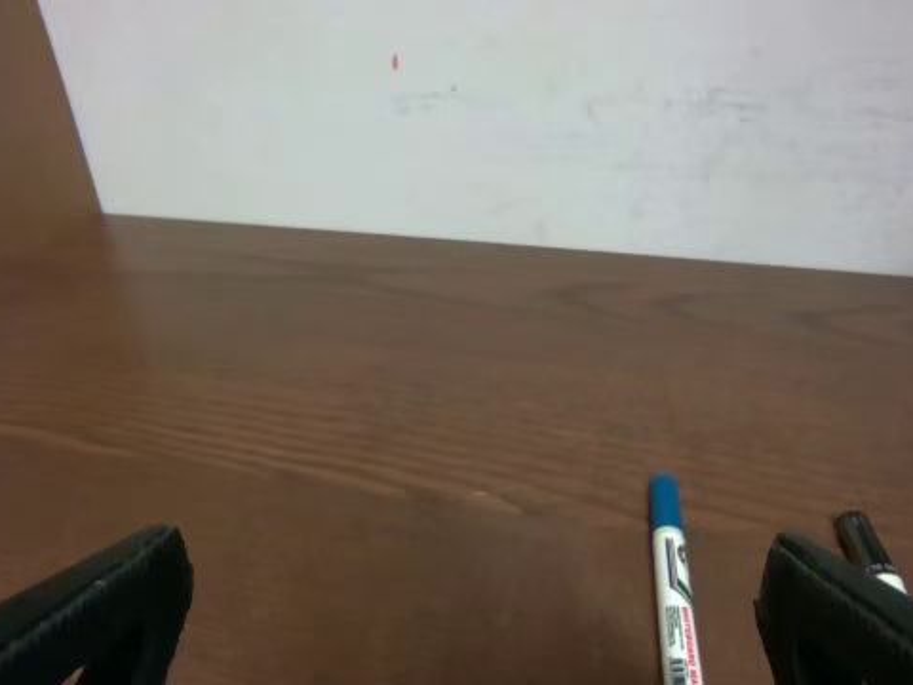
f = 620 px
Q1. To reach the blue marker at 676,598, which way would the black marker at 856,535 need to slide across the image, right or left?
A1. left

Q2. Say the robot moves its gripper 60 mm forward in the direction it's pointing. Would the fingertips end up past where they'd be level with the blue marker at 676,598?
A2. No

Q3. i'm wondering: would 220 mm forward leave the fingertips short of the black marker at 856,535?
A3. No

